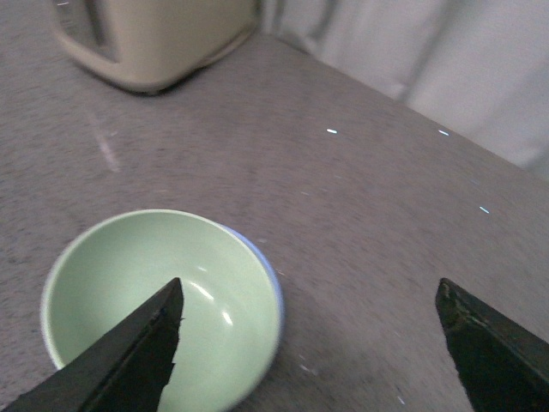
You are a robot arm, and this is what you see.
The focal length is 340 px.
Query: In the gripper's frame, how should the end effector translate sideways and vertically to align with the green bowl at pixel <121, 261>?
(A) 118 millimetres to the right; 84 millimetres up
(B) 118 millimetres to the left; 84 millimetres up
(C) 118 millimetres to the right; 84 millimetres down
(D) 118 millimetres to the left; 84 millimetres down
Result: D
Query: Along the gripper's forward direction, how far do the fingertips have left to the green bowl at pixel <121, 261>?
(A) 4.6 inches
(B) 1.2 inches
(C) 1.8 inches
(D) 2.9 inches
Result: A
